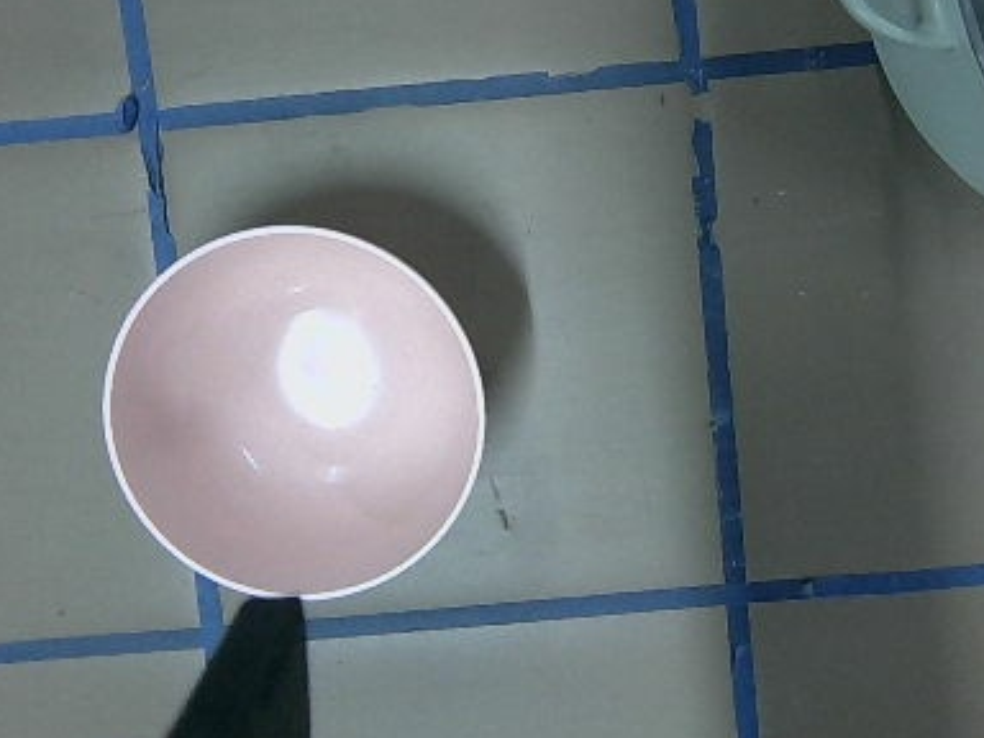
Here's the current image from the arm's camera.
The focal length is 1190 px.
<question>Distance from the jaw tips to the pink bowl at 295,416 along the approach axis? Use centimetres.</question>
<answer>36.0</answer>
<question>The pink bowl at 295,416, left or right of the fingertips, and how much? Use centimetres.</question>
<answer>left: 13.6</answer>
